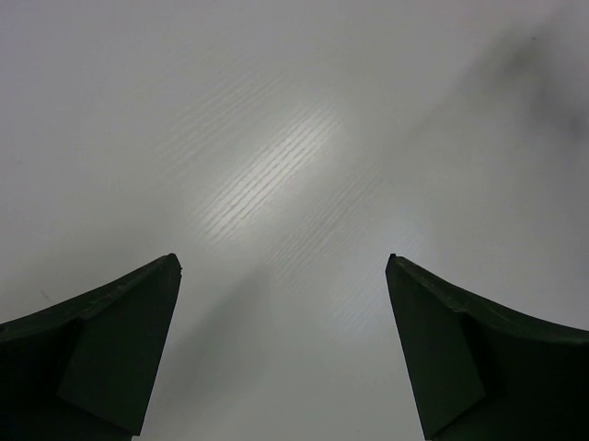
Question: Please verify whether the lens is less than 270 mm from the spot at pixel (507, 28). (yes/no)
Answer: No.

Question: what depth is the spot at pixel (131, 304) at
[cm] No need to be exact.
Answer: 11 cm.

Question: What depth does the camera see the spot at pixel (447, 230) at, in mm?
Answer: 334 mm.

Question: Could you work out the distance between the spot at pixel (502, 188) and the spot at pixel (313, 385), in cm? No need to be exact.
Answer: 27 cm.

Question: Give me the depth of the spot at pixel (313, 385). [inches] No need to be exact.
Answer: 11 in.

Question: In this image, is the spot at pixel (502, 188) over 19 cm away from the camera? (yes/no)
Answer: Yes.

